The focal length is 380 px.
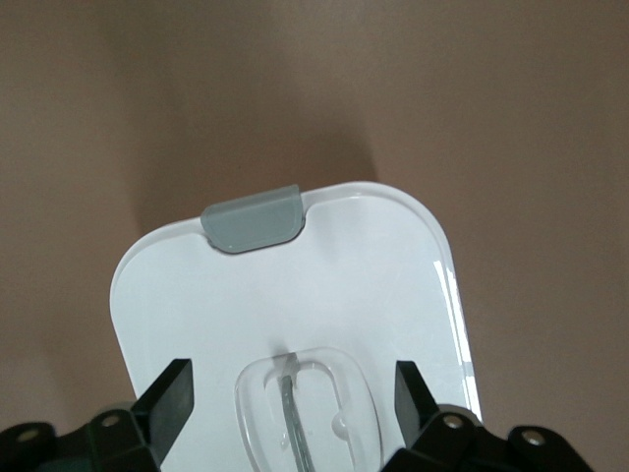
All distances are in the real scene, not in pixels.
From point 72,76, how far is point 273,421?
1.254 ft

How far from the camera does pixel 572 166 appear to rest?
0.379m

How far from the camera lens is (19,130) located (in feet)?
1.287

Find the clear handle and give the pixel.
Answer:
[307,409]

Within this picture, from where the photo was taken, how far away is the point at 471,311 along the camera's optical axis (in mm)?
407

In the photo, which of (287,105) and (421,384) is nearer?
(421,384)

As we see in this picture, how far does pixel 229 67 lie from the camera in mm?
375

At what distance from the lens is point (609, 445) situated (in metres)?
0.428

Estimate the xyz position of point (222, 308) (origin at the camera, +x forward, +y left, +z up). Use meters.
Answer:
(0.251, 0.063, -0.045)

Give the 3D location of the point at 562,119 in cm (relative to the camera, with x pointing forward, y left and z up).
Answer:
(37.1, -24.1, 11.9)

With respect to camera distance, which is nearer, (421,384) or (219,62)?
(421,384)

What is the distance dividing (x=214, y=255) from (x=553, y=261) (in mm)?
348

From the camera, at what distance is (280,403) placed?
0.264m

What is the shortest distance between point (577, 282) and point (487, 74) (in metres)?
0.235

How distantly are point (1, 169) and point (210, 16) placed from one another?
0.897ft

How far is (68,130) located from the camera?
1.280 ft

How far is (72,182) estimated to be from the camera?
399 mm

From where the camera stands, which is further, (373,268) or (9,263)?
(9,263)
